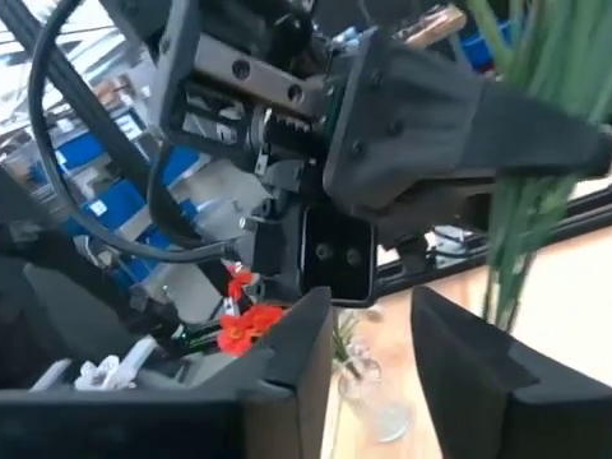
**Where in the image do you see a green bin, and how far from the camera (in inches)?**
This image doesn't seem to have a green bin in it.

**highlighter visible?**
No

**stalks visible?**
Yes

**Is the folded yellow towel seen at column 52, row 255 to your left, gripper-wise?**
This image doesn't seem to have a folded yellow towel in it.

